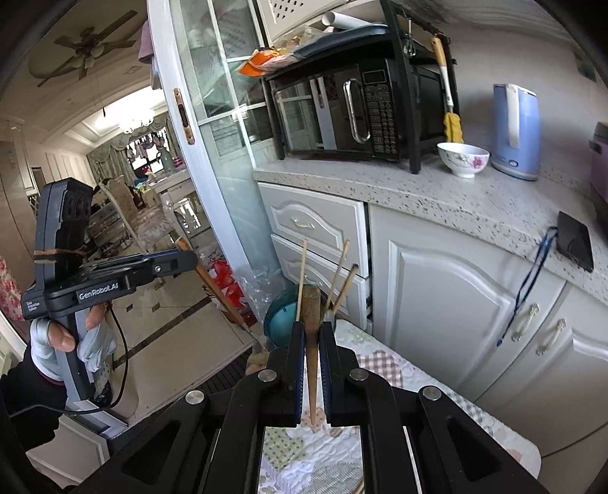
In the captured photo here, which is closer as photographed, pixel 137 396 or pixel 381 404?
pixel 381 404

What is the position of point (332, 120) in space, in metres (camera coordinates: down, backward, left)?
(-0.393, -0.525, -0.068)

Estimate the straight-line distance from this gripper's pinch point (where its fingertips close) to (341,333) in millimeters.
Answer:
373

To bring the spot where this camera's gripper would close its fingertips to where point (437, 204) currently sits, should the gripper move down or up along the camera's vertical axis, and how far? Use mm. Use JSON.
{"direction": "up", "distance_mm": 145}

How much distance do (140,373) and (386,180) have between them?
61.83 inches

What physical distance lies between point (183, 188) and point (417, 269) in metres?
1.735

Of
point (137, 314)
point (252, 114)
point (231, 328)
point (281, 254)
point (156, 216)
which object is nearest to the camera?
point (252, 114)

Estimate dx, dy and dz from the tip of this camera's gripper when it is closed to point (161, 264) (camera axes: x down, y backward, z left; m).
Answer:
(-0.041, -0.043, 0.125)

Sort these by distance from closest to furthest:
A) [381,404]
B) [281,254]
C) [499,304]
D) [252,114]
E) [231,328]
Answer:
1. [381,404]
2. [499,304]
3. [252,114]
4. [281,254]
5. [231,328]

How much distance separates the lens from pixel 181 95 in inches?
19.82

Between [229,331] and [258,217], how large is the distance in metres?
0.684

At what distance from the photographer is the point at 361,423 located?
2.61 inches

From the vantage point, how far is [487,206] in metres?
0.294

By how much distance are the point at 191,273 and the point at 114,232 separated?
2441mm

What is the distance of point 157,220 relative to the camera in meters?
1.664

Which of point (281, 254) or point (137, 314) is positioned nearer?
point (281, 254)

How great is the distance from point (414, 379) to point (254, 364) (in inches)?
30.59

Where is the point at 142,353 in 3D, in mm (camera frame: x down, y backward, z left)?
(549, -1196, 1085)

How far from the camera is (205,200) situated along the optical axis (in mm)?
724

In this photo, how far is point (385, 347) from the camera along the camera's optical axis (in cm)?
43.3

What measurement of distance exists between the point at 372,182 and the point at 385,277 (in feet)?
0.812

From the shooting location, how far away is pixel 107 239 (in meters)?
2.735

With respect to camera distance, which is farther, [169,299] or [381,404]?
[169,299]

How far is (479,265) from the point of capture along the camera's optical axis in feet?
1.105

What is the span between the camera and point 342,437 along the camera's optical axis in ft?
1.021

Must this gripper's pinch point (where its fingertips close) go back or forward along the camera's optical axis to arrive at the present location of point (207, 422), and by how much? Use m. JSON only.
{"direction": "back", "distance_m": 0.067}

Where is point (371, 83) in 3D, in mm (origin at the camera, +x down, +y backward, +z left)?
(-398, -370, -137)
